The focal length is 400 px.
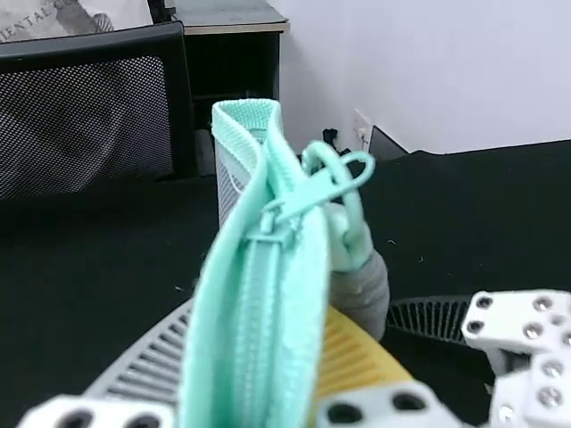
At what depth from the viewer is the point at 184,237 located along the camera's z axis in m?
0.393

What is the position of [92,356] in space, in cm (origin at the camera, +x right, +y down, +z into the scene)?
(-13.0, 10.4, 28.9)

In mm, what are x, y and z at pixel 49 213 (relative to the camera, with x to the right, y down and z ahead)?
(-235, 5, 423)

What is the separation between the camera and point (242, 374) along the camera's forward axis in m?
0.082

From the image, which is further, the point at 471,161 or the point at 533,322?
the point at 471,161

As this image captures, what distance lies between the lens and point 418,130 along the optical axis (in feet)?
4.347

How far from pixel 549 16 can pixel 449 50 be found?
0.991 feet

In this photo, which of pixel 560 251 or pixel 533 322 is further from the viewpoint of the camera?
pixel 560 251

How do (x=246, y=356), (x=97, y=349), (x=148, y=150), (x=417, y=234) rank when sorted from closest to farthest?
(x=246, y=356), (x=97, y=349), (x=417, y=234), (x=148, y=150)

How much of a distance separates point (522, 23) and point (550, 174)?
0.597 metres

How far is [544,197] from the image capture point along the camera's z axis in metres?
0.459

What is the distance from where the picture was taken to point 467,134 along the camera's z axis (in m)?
1.129

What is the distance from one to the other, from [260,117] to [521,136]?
3.362 ft

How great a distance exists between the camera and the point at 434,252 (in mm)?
386

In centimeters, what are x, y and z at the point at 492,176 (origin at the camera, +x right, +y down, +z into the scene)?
(26.3, -4.0, 49.3)

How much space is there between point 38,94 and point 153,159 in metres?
0.176

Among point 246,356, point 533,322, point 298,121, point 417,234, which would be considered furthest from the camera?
point 298,121

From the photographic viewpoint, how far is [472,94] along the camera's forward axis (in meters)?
1.085

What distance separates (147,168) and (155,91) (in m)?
0.131

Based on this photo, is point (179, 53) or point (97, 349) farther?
point (179, 53)

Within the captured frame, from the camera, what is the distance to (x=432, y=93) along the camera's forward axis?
1232mm

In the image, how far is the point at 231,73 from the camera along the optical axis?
5.216 ft

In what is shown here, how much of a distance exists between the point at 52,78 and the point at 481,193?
51.8 centimetres
